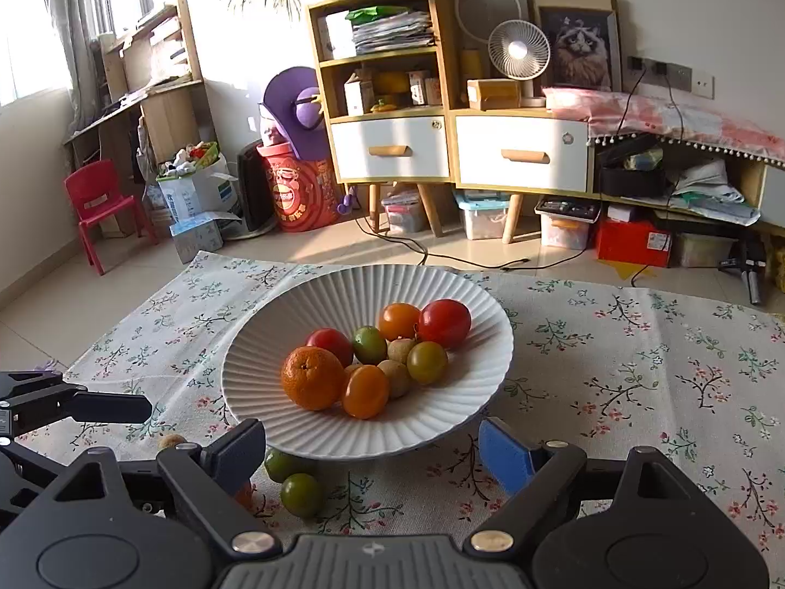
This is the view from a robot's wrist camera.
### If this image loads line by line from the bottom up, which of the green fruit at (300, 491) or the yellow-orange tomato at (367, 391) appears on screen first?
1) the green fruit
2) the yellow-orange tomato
1

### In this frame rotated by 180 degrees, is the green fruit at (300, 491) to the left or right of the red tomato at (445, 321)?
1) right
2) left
1

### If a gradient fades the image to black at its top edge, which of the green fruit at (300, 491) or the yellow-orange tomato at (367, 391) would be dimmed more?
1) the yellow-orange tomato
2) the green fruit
1

